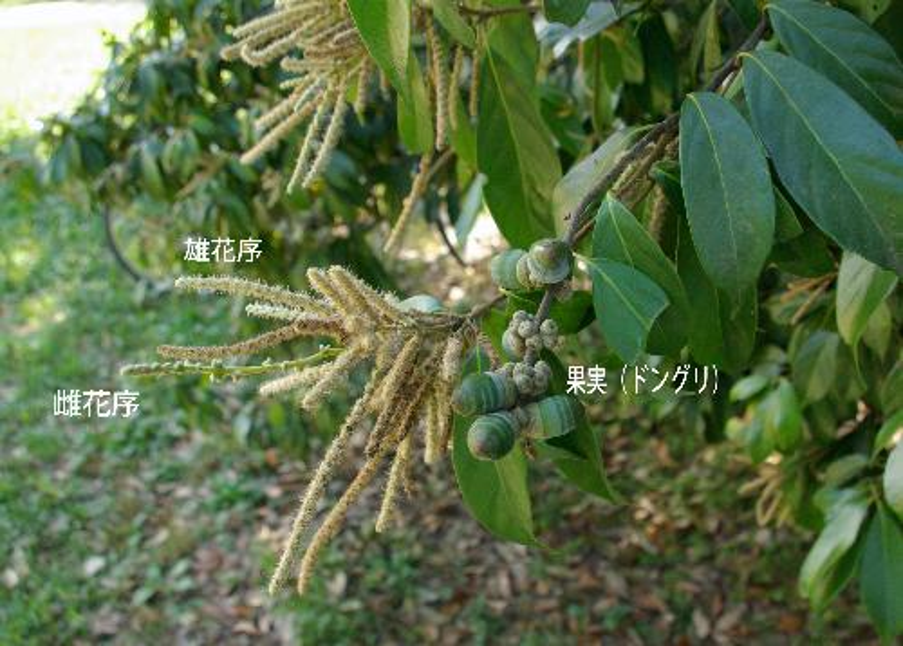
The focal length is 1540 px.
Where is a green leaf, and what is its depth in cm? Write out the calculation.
Position in the image: (725, 192)
Edge pixels: (707, 92), (743, 287)
Size in pixels = √((743 - 707)² + (287 - 92)²) = 198 px
Actual size ≈ 6.3 cm
Distance from the camera = focal length × actual size / size in pixels = 1540 × 6.3 / 198 = 49.0 cm
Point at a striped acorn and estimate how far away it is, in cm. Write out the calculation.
Position in the image: (484, 394)
Edge pixels: (452, 401), (515, 388)
Size in pixels = √((515 - 452)² + (401 - 388)²) = 64 px
Actual size ≈ 1.9 cm
Distance from the camera = focal length × actual size / size in pixels = 1540 × 1.9 / 64 = 45.7 cm
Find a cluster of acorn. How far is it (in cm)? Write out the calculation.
Position in the image: (515, 394)
Edge pixels: (486, 459), (549, 320)
Size in pixels = √((549 - 486)² + (459 - 320)²) = 153 px
Actual size ≈ 4.6 cm
Distance from the camera = focal length × actual size / size in pixels = 1540 × 4.6 / 153 = 46.3 cm
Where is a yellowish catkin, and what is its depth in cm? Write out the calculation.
Position in the image: (320, 486)
Edge pixels: (269, 592), (374, 372)
Size in pixels = √((374 - 269)² + (592 - 372)²) = 244 px
Actual size ≈ 7.7 cm
Distance from the camera = focal length × actual size / size in pixels = 1540 × 7.7 / 244 = 48.6 cm
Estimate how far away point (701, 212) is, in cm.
49.1
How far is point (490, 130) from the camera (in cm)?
64.7
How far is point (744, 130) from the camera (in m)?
0.50
